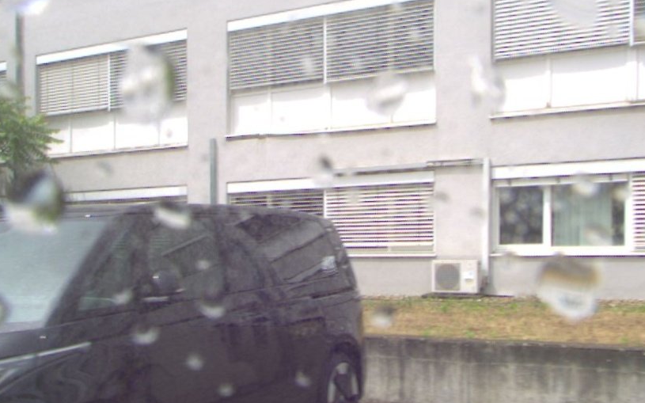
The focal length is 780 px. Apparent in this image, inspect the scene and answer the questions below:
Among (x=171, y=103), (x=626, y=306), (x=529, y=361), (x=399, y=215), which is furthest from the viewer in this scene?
(x=171, y=103)

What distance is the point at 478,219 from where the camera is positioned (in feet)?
43.2

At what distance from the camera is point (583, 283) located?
1237cm

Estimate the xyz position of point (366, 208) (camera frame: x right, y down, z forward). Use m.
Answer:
(0.77, 0.14, 14.19)

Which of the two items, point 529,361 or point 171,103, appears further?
point 171,103

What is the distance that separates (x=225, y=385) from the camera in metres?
4.75

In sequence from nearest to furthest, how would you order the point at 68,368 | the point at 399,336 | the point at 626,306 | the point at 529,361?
1. the point at 68,368
2. the point at 529,361
3. the point at 399,336
4. the point at 626,306

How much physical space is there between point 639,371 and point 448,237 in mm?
6603

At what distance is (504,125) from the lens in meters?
13.1

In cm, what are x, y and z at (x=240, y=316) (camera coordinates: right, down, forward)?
(-54, 73, 504)

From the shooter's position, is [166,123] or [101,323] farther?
[166,123]

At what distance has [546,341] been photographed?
7574 millimetres

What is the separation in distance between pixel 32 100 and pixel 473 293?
1117 cm

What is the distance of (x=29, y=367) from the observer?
142 inches

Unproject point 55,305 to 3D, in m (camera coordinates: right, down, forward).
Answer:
(-1.29, 0.48, 3.66)

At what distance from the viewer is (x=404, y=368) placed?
7.85 meters

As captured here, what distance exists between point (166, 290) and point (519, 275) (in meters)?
9.51

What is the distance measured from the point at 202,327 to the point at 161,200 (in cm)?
1209

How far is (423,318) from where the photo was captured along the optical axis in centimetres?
999

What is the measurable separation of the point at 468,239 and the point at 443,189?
0.94 meters

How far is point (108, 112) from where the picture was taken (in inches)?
674

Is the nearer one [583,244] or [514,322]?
[514,322]

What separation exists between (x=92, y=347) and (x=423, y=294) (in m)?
9.70
